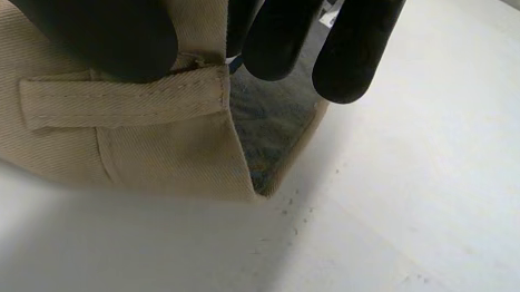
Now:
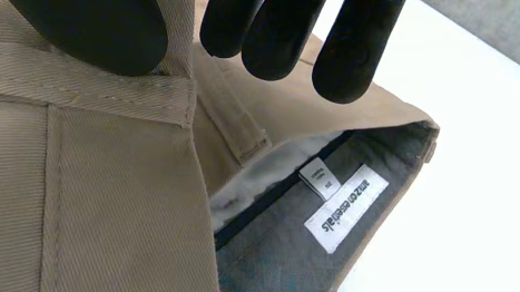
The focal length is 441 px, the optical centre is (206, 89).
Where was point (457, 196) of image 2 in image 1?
[491, 130]
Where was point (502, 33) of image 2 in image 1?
out of view
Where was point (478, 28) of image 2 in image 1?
out of view
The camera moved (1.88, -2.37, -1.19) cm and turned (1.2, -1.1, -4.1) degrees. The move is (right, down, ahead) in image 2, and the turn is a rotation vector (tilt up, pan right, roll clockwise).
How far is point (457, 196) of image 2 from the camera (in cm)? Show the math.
In image 1: (491, 130)
Lens distortion: small
Corrected for the turn = (491, 130) rotated by (-1.2, 1.1, 4.1) degrees = (500, 161)
Shift in x = 500 - 457 = 43 px
Pixels from centre = 500 - 206 = 294 px
Depth = (focal length * move right - pixels from centre * move ahead) / shift = (441 * 1.88 - 294 * (-1.19)) / 43 = (829.08 - (-349.86)) / 43 = 1178.94 / 43 = 27.4 cm
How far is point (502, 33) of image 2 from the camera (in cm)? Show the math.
In image 1: out of view, so can't triangulate
Depth ≈ 57.0 cm
